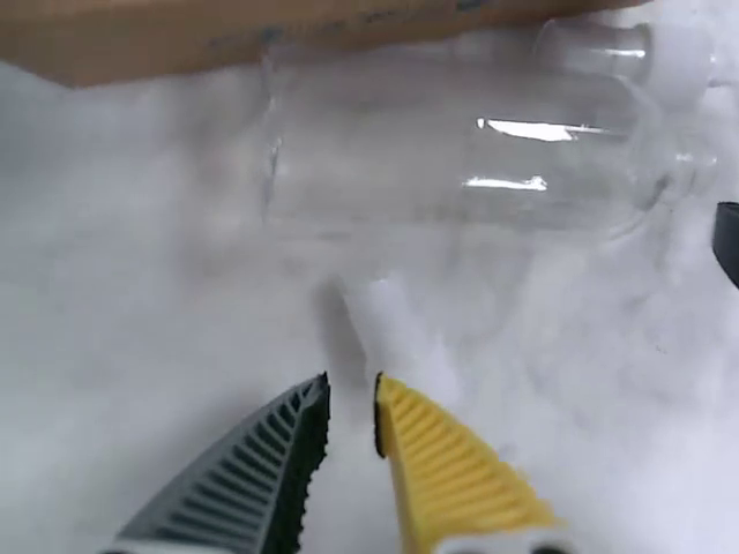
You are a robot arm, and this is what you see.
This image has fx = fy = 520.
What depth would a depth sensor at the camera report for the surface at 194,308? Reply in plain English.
The scene depth at the surface at 194,308 is 0.154 meters.
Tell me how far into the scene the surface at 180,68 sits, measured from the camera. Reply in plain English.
The picture puts the surface at 180,68 at a depth of 0.137 meters.
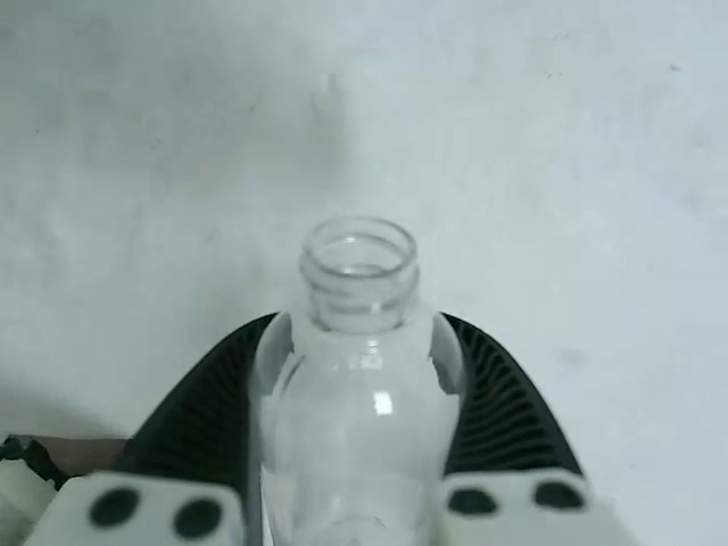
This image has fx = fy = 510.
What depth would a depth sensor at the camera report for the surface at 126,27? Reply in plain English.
The scene depth at the surface at 126,27 is 0.151 meters.
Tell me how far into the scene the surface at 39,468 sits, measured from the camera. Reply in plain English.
The picture puts the surface at 39,468 at a depth of 0.226 meters.
